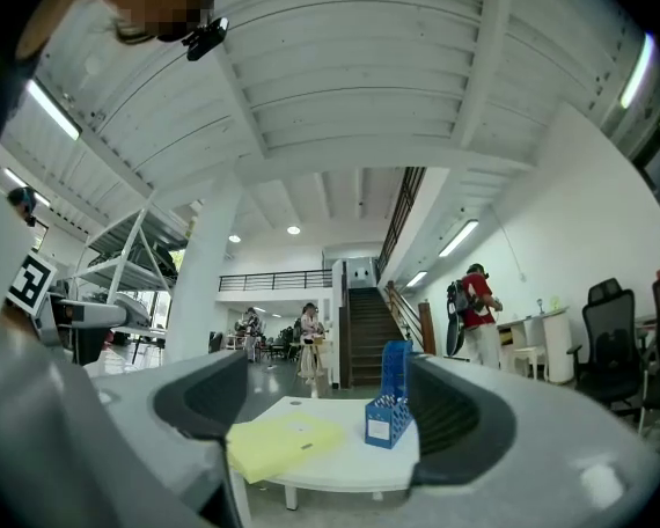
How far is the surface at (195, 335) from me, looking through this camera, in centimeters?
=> 101.8 cm
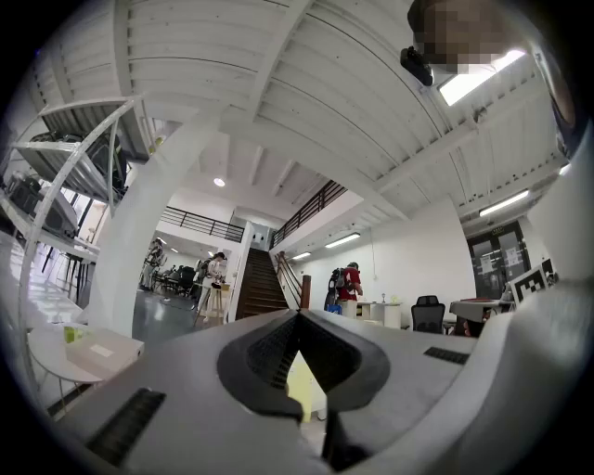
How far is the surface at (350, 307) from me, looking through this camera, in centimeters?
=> 204.9 cm
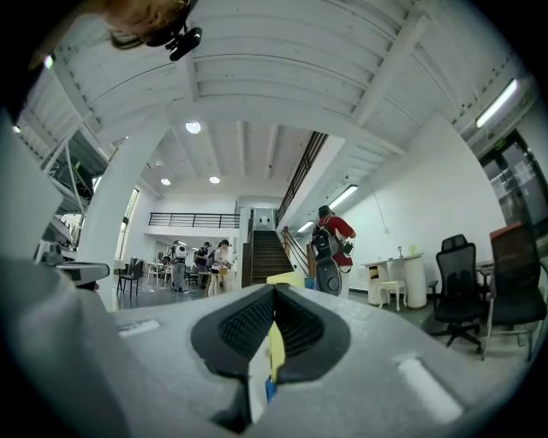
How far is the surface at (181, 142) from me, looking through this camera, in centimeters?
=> 459.8 cm
